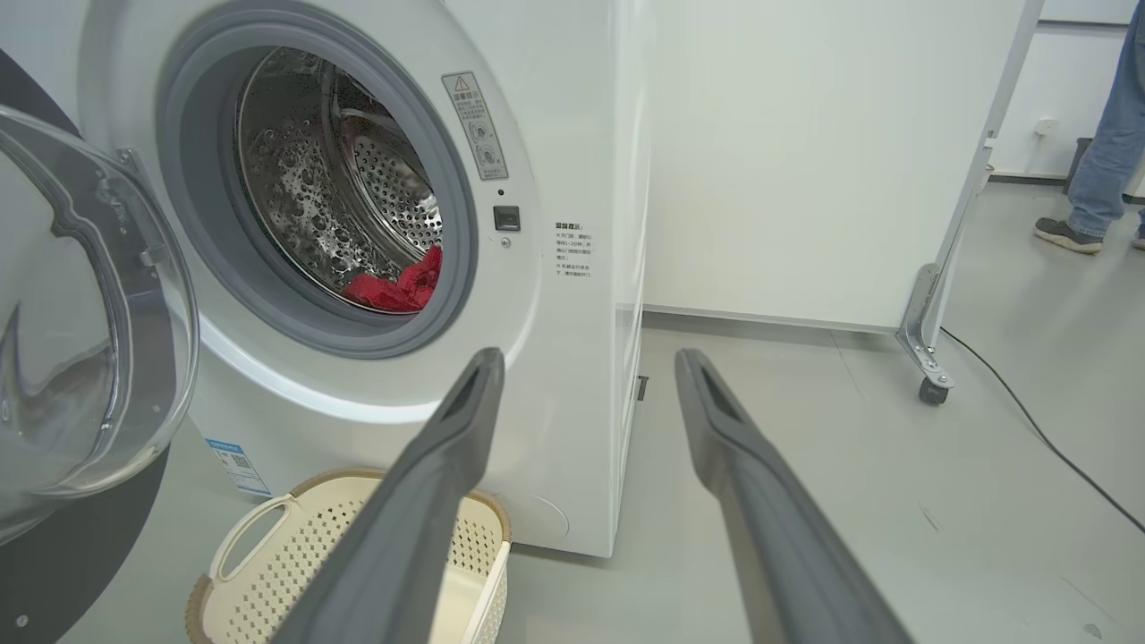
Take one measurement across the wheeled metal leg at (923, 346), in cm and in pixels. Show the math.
True span: about 25.5 cm
Endpoints: (916, 281), (929, 402)
Span in pixels = sqrt((929 - 916)^2 + (402 - 281)^2) = 122 px
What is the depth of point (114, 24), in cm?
34.2
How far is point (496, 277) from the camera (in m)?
0.398
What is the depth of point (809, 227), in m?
0.886
